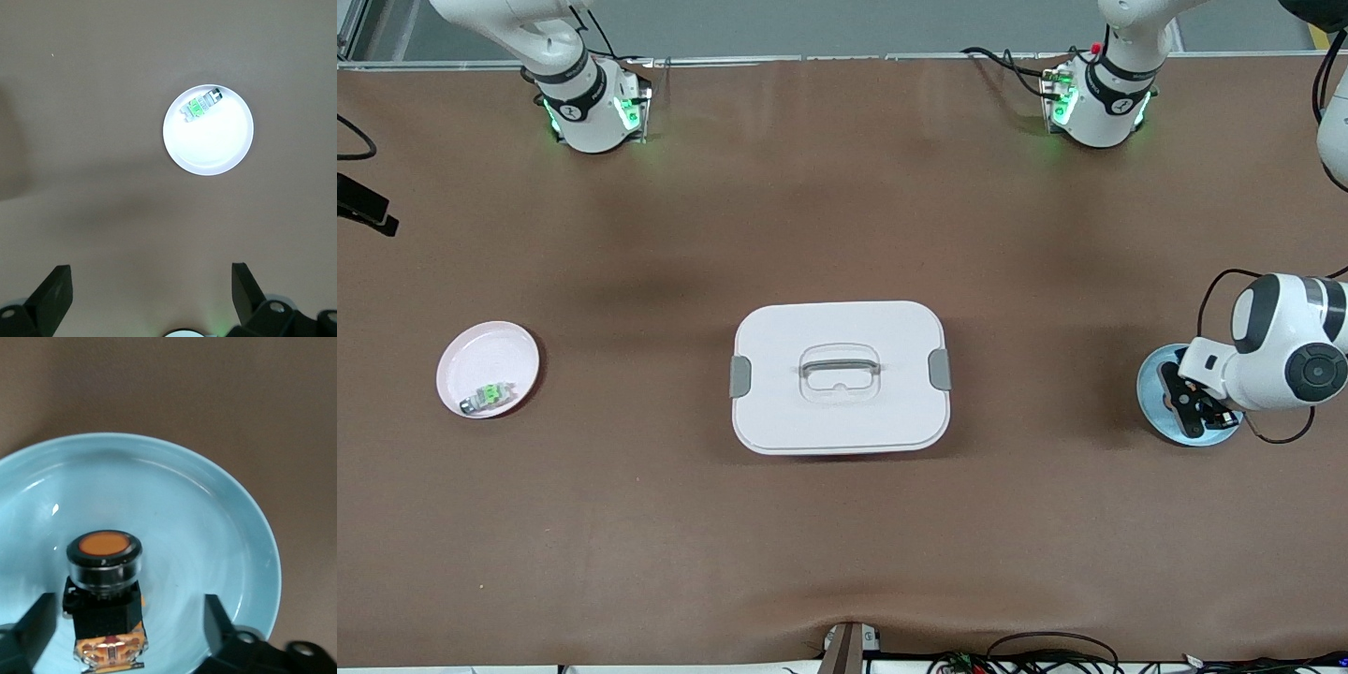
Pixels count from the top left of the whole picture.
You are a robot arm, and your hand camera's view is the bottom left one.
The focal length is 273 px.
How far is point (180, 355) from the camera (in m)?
0.129
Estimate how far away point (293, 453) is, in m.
0.153
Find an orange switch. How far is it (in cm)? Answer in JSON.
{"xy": [104, 569], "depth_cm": 10.8}
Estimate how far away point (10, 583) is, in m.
0.139
